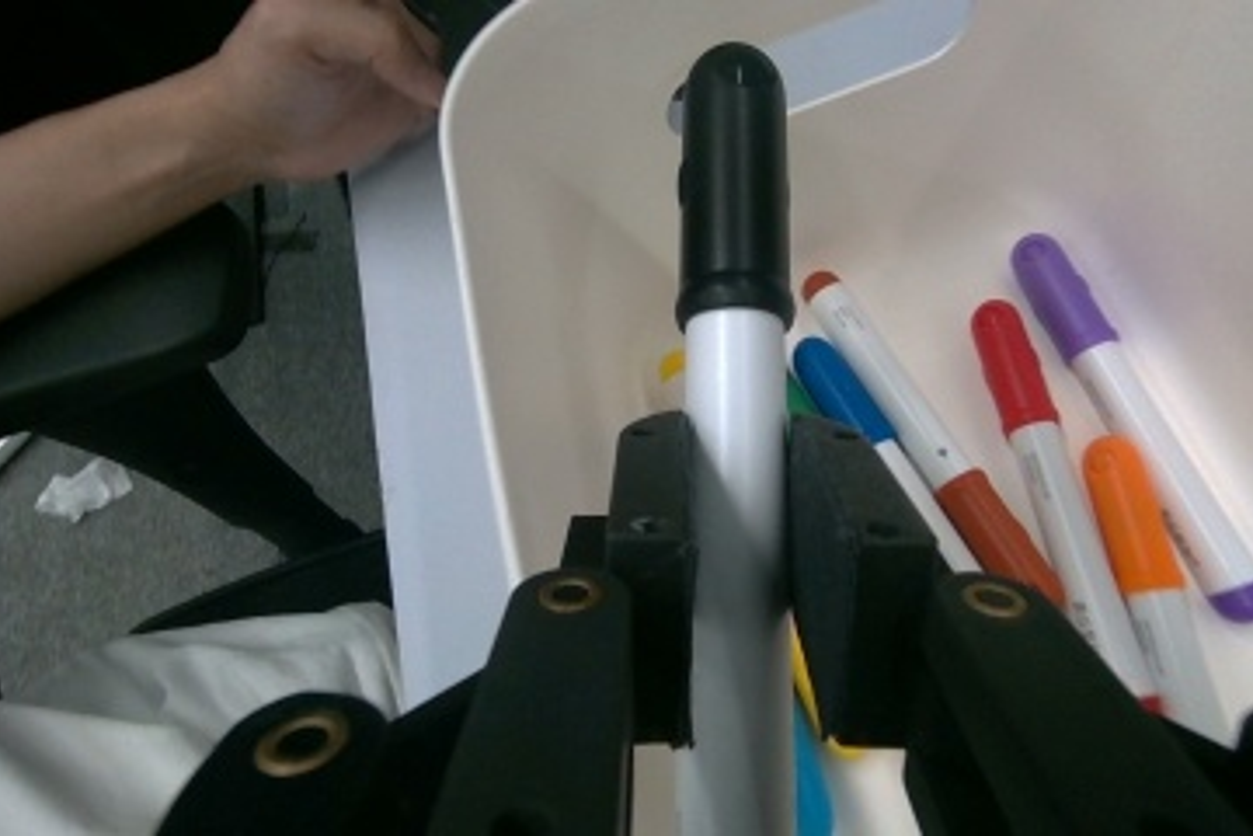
### Compared with the magenta-capped marker at x=1052, y=287, is the magenta marker at x=1223, y=566 down or up in the picture? Answer in JSON.
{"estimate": "down"}

### Which way, up or down in the image, would the magenta-capped marker at x=1052, y=287 have to slide to end up at the white bin at x=1167, y=130? Answer in JSON.
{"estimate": "up"}

### Which way must the magenta marker at x=1223, y=566 move to be centred horizontally in the photo, right or left? Answer in JSON.
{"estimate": "left"}

